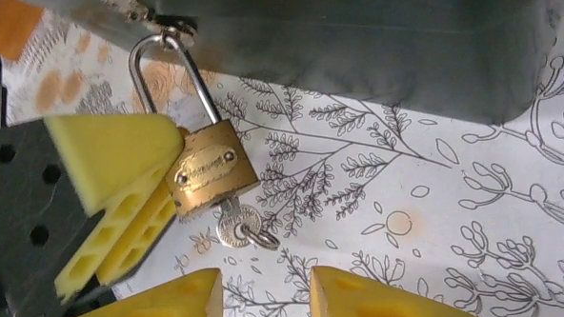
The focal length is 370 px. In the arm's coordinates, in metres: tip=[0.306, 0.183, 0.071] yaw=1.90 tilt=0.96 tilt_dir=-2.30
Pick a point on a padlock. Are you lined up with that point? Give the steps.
Padlock: at (211, 173)
Spot straight below the gripper: (356, 283)
Error right in the picture: about -0.025 m
Error up in the picture: about 0.035 m
Picture right, in the arm's axes = (cos(yaw), sin(yaw)) = (cos(1.90), sin(1.90)) = (-0.323, 0.946)
Picture up, in the arm's axes = (-sin(yaw), cos(yaw)) = (-0.946, -0.323)
Move = error right * picture right + error up * picture up = -0.025 * (-0.323, 0.946) + 0.035 * (-0.946, -0.323) = (-0.025, -0.035) m
Goal = tip + move = (0.306, 0.183) + (-0.025, -0.035) = (0.281, 0.148) m
Length of the move = sqrt((-0.025)^2 + (-0.035)^2) = 0.043 m
Lined up (within 0.02 m)? 0.043 >= 0.02, so no
